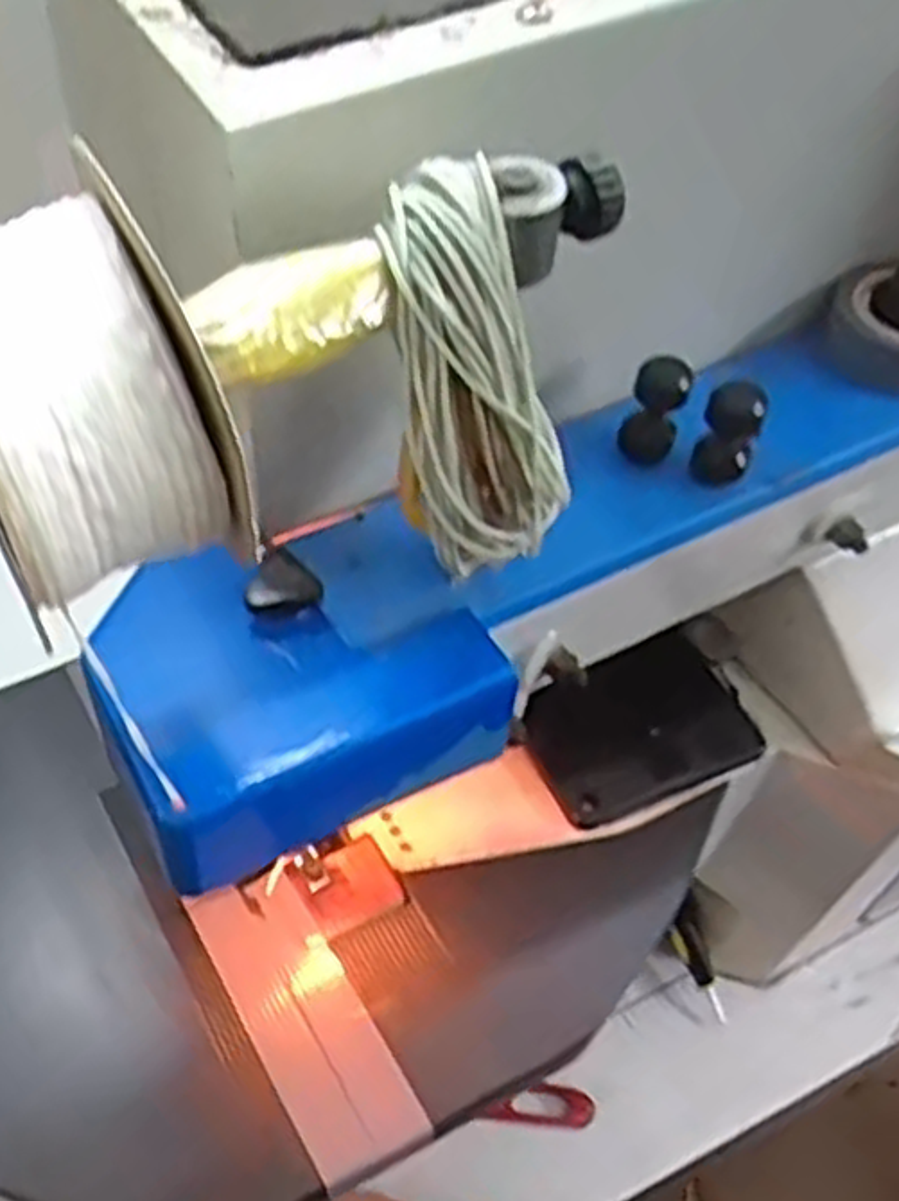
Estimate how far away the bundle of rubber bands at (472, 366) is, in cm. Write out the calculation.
Edges: (412, 169), (510, 562)
Actual span ≈ 9.6 cm
Span in pixels = √((510 - 412)² + (562 - 169)²) = 405 px
Focal length ≈ 1150 px
Distance from the camera = focal length · actual span / span in pixels = 1150 · 9.6 / 405 = 27.3 cm
